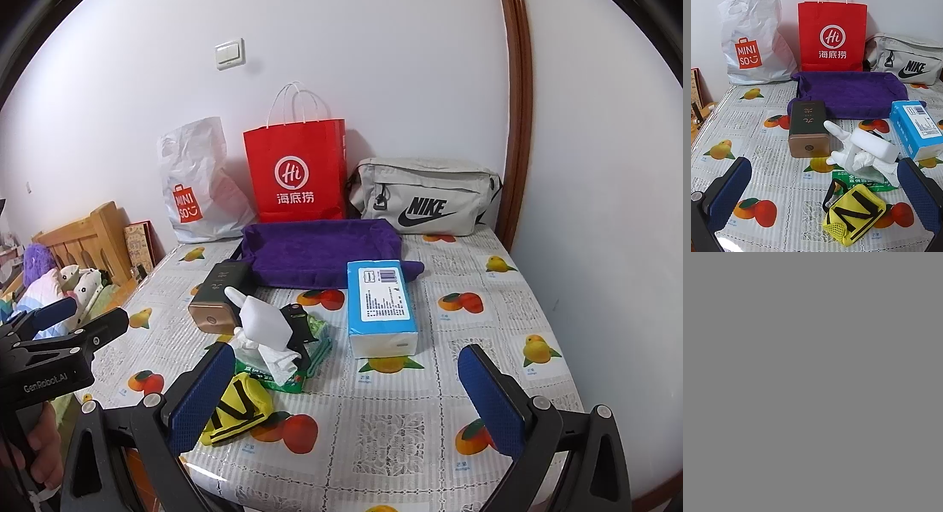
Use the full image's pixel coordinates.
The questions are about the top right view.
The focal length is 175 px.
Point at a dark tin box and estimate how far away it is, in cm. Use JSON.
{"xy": [809, 128], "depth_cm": 34.3}
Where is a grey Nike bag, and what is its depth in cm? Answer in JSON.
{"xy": [909, 59], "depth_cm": 58.1}
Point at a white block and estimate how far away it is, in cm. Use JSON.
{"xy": [874, 144], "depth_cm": 27.0}
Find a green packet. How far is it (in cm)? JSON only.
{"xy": [856, 179], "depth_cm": 30.2}
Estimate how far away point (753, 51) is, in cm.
48.8
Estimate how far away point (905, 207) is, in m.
0.265
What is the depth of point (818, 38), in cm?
55.9
